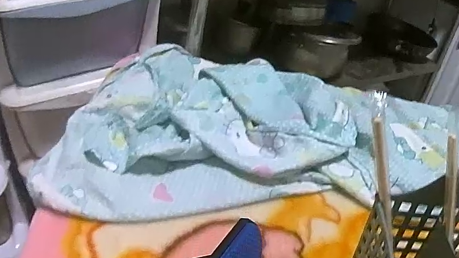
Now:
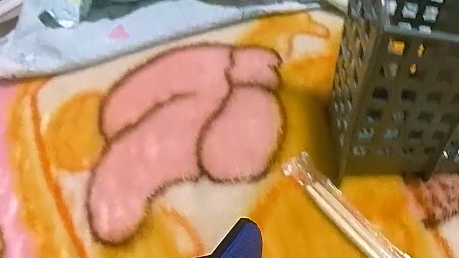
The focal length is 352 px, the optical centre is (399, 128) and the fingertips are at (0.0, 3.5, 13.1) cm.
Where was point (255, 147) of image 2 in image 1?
out of view
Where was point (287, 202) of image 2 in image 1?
out of view
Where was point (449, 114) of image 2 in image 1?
out of view
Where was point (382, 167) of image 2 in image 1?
out of view
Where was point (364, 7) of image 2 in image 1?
[378, 257]
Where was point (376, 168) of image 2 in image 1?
out of view
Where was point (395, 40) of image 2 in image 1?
out of view
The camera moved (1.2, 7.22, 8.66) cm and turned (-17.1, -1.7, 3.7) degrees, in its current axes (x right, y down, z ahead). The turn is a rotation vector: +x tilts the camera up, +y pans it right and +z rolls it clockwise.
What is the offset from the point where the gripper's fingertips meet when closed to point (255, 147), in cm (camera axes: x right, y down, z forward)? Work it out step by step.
Same point in image 1: out of view, so can't triangulate
Estimated depth ≈ 20.3 cm
Right of the camera ≈ -8.8 cm
Down from the camera ≈ 1.2 cm
From the fingertips = (right, down, depth) - fingertips = (-8.8, 1.2, 20.3) - (0.0, 3.5, 13.1) = (-8.8, -2.3, 7.2) cm
Would the fingertips close on that exact spot? no
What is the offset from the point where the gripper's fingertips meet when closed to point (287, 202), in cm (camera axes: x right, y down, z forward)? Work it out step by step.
Same point in image 1: out of view, so can't triangulate
Estimated depth ≈ 18.6 cm
Right of the camera ≈ -6.2 cm
Down from the camera ≈ 4.1 cm
From the fingertips = (right, down, depth) - fingertips = (-6.2, 4.1, 18.6) - (0.0, 3.5, 13.1) = (-6.2, 0.6, 5.5) cm
Would the fingertips close on that exact spot? no
